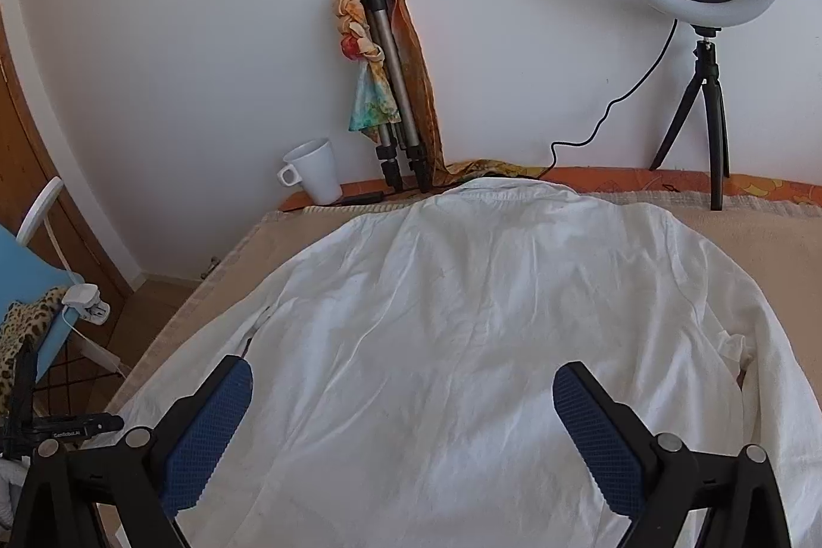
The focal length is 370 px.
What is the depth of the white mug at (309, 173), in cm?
60.4
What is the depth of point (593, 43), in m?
0.355
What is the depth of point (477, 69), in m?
0.441
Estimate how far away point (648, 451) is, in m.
0.057
